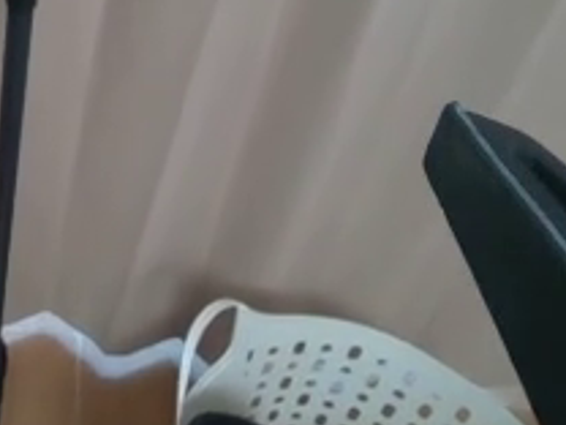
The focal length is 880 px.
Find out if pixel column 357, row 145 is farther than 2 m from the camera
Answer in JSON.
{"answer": false}
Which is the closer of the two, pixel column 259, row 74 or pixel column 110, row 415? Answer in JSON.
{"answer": "pixel column 259, row 74"}
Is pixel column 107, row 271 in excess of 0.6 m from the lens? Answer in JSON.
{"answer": true}
